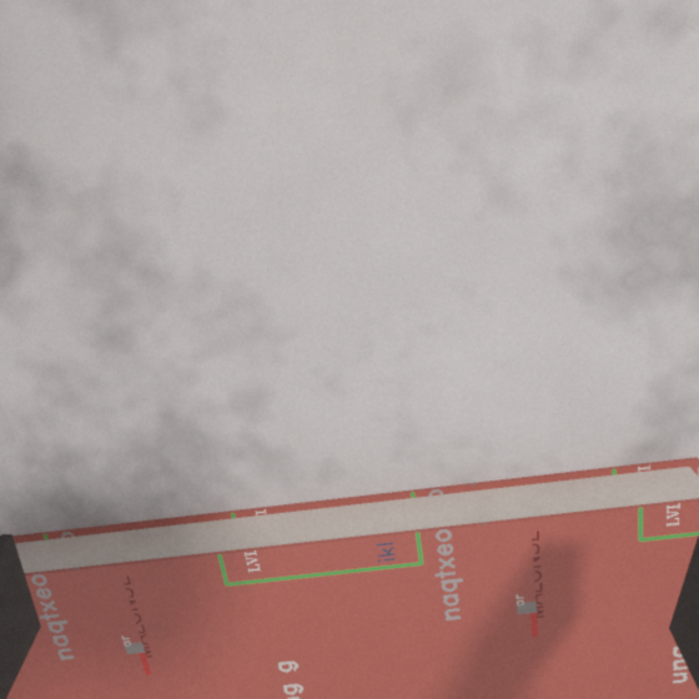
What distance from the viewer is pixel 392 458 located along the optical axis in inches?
5.93

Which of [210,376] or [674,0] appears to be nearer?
[674,0]

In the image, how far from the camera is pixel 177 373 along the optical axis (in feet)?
0.47

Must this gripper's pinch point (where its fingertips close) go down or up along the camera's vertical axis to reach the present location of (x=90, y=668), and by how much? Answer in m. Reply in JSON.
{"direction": "down", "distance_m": 0.034}

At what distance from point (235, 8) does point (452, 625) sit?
127mm

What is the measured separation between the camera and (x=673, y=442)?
0.485ft

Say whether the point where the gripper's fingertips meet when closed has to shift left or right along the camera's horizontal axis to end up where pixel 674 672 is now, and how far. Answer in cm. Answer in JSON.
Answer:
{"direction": "right", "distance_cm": 6.9}

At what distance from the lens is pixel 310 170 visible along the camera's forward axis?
0.13 metres

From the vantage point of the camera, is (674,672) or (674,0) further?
(674,672)

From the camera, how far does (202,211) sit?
0.13 metres

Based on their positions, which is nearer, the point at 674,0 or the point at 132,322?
the point at 674,0

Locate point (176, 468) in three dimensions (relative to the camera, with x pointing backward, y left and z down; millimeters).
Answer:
(-152, 38, 26)

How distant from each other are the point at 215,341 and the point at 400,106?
0.06 m

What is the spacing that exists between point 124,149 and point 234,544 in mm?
82

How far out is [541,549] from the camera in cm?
13.9

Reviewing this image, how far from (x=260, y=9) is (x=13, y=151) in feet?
0.17

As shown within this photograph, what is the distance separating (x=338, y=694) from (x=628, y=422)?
0.283 feet

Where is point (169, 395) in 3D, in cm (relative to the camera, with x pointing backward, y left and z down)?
(-14.6, 3.8, 1.0)

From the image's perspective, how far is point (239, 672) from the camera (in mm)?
151

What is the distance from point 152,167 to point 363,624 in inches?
4.00

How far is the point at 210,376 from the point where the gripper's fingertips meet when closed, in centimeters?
5.7

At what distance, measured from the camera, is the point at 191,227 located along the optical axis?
134 millimetres

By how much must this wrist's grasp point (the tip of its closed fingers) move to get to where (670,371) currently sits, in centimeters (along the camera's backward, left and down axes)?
(-3.6, -6.5, -3.1)

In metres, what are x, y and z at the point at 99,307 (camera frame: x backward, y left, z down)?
(-0.140, 0.051, -0.008)

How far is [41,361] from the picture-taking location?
14.4 centimetres
